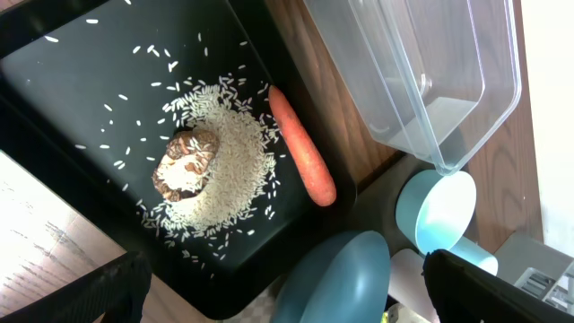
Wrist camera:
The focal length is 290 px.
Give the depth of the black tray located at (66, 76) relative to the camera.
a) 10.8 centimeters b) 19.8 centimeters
b
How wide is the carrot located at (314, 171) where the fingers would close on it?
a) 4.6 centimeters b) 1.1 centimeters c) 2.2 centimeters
c
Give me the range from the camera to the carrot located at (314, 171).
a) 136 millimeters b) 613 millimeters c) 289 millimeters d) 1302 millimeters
c
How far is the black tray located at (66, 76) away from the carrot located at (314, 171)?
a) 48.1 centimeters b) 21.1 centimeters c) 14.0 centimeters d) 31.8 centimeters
b
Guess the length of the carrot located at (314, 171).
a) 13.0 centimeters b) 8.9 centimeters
a
